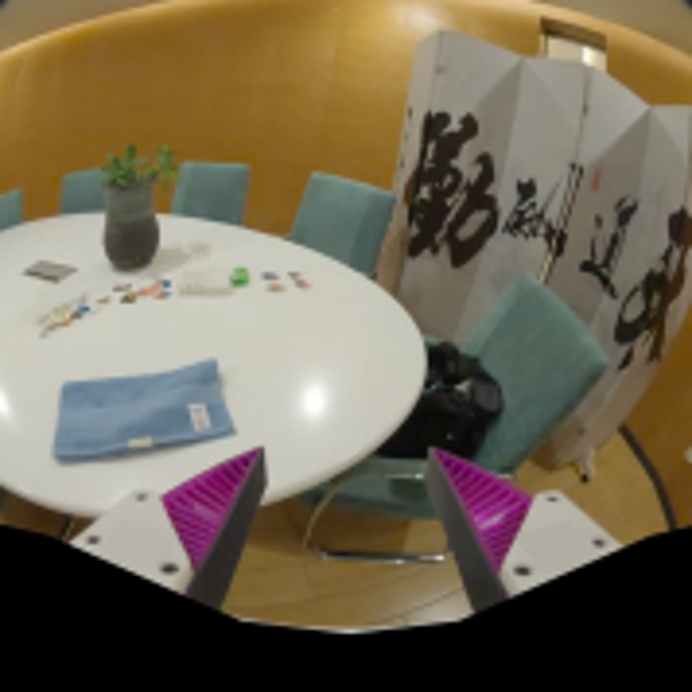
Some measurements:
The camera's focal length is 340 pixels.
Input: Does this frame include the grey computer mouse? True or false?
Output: false
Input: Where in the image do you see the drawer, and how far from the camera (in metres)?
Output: not in the image
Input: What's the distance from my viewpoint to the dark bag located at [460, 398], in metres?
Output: 0.81 m
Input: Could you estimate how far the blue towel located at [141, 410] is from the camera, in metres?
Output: 0.49 m
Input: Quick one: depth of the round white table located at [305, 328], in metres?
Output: 0.81 m
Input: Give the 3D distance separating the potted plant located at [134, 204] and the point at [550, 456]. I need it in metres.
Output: 2.13 m
